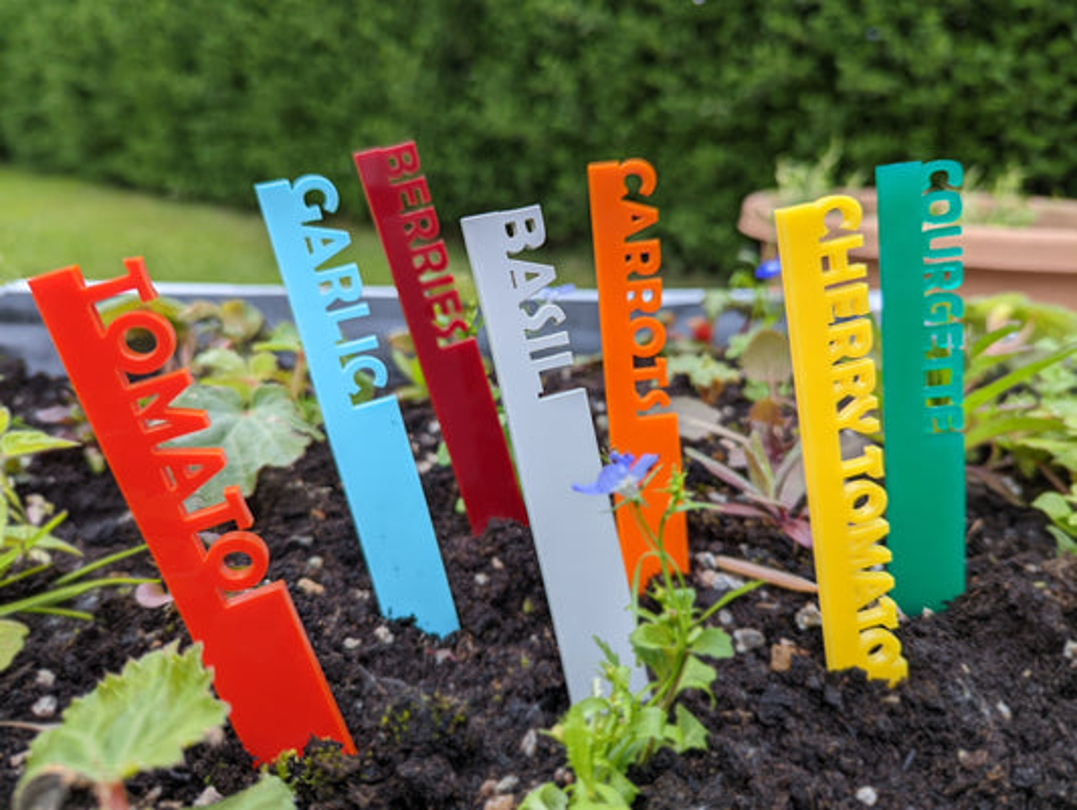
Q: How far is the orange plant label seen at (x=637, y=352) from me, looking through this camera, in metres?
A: 0.415 metres
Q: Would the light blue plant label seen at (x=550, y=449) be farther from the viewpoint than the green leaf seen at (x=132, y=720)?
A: Yes
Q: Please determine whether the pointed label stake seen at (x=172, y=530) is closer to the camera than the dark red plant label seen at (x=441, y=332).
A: Yes
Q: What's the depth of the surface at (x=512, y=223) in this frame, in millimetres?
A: 373 millimetres
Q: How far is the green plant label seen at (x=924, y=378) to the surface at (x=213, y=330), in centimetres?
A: 30.5 centimetres
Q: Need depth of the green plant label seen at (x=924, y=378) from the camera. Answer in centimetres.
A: 40.4 centimetres
